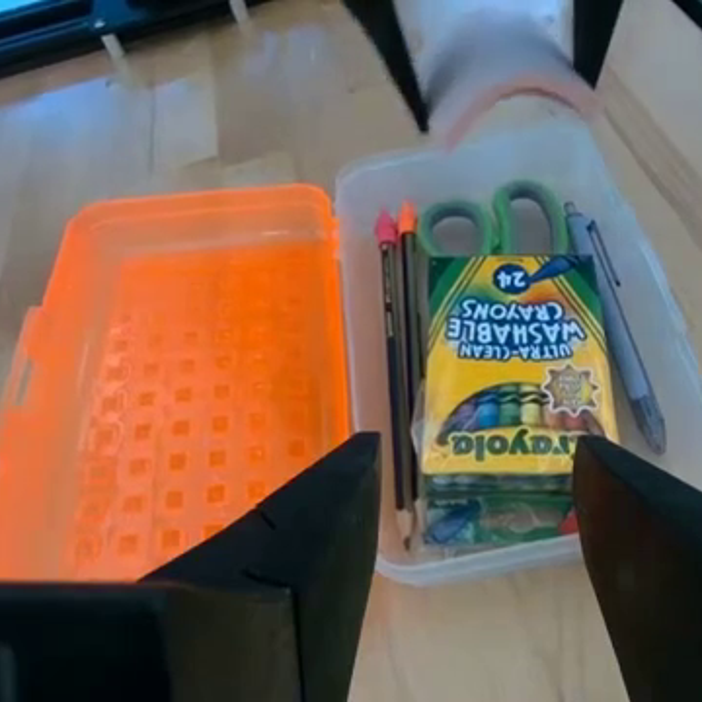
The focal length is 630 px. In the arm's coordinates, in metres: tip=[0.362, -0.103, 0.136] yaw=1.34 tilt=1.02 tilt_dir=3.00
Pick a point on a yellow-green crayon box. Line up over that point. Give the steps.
Yellow-green crayon box: at (519, 381)
Where the gripper would land: (510, 658)
Error right in the picture ~ 0.012 m
Error up in the picture ~ 0.088 m
Picture right, in the arm's axes = (cos(yaw), sin(yaw)) = (cos(1.34), sin(1.34)) = (0.229, 0.973)
Picture up, in the arm's axes = (-sin(yaw), cos(yaw)) = (-0.973, 0.229)
Move = error right * picture right + error up * picture up = 0.012 * (0.229, 0.973) + 0.088 * (-0.973, 0.229) = (-0.083, 0.032) m
Goal = tip + move = (0.362, -0.103) + (-0.083, 0.032) = (0.279, -0.071) m
Length of the move = sqrt((-0.083)**2 + 0.032**2) = 0.089 m
Lined up already (within 0.02 m)? 0.089 >= 0.02, so no
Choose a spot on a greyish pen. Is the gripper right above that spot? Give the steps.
Greyish pen: at (584, 231)
Where the gripper would land: (510, 658)
Error right in the picture ~ 0.052 m
Error up in the picture ~ 0.188 m
Picture right, in the arm's axes = (cos(yaw), sin(yaw)) = (cos(1.34), sin(1.34)) = (0.229, 0.973)
Picture up, in the arm's axes = (-sin(yaw), cos(yaw)) = (-0.973, 0.229)
Move = error right * picture right + error up * picture up = 0.052 * (0.229, 0.973) + 0.188 * (-0.973, 0.229) = (-0.171, 0.094) m
Goal = tip + move = (0.362, -0.103) + (-0.171, 0.094) = (0.191, -0.009) m
Length of the move = sqrt((-0.171)**2 + 0.094**2) = 0.195 m
Lined up (within 0.02 m)? 0.195 >= 0.02, so no
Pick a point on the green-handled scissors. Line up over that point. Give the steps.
Green-handled scissors: at (492, 223)
Where the gripper would land: (510, 658)
Error right in the picture ~ 0.008 m (measured parallel to the ground, though from here the point appears left of the landing spot)
Error up in the picture ~ 0.204 m
Picture right, in the arm's axes = (cos(yaw), sin(yaw)) = (cos(1.34), sin(1.34)) = (0.229, 0.973)
Picture up, in the arm's axes = (-sin(yaw), cos(yaw)) = (-0.973, 0.229)
Move = error right * picture right + error up * picture up = 0.008 * (0.229, 0.973) + 0.204 * (-0.973, 0.229) = (-0.197, 0.054) m
Goal = tip + move = (0.362, -0.103) + (-0.197, 0.054) = (0.165, -0.049) m
Length of the move = sqrt((-0.197)**2 + 0.054**2) = 0.204 m
Lined up already (within 0.02 m)? 0.204 >= 0.02, so no
